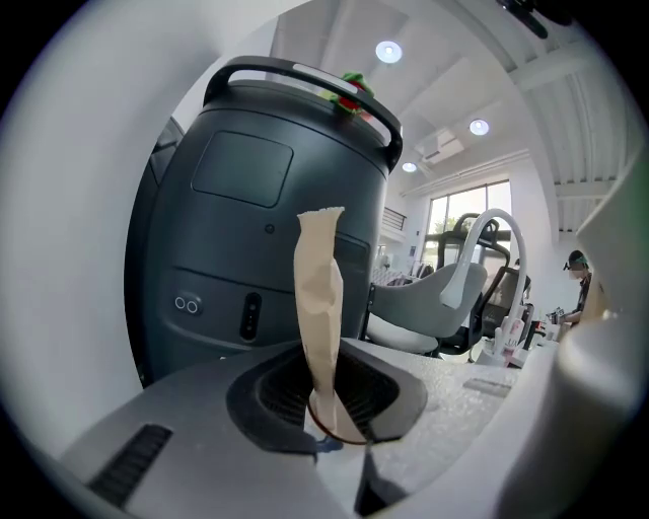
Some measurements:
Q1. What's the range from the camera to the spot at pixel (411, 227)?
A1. 593.9cm

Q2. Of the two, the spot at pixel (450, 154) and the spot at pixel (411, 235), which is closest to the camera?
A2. the spot at pixel (450, 154)

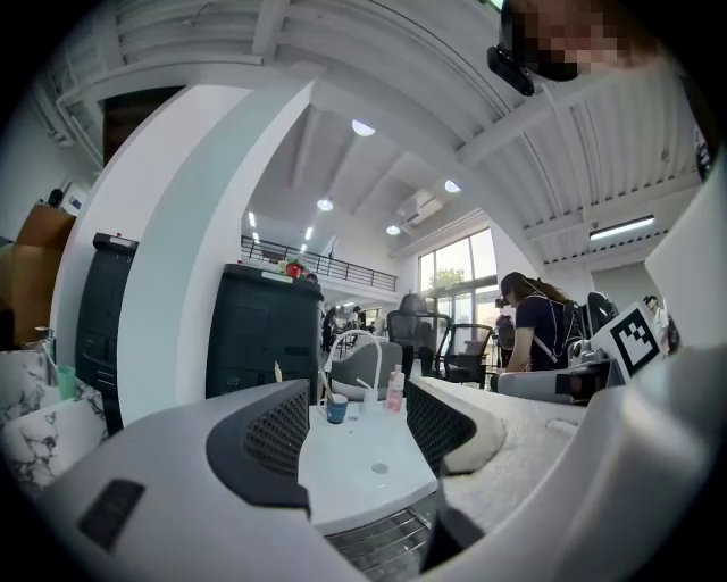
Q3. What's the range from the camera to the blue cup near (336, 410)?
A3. 53.2cm

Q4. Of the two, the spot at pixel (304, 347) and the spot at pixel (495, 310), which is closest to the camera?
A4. the spot at pixel (304, 347)

